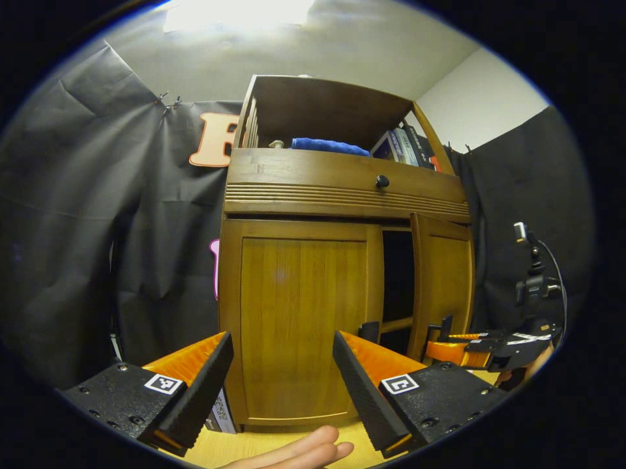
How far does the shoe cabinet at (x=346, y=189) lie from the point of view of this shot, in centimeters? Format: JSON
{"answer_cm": 34.7}

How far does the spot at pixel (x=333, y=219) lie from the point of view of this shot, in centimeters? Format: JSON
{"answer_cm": 33.9}

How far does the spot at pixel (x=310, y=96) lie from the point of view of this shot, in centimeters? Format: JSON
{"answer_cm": 54.0}

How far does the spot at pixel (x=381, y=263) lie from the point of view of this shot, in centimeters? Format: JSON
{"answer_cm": 34.1}

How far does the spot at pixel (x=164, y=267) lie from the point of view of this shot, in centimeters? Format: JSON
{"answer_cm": 53.9}

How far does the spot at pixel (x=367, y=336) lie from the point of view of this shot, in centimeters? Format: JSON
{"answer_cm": 27.9}

